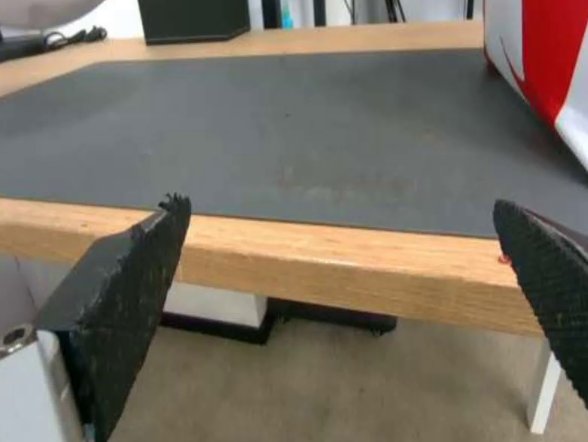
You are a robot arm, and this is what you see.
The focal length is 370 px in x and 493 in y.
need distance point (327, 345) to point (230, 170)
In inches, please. about 39.9 inches
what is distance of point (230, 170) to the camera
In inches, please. about 12.1 inches
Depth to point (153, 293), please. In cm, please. about 10.5 centimeters
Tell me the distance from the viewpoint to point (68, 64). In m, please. about 0.733 meters
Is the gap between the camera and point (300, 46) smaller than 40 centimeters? no
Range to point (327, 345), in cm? about 124.5 centimeters
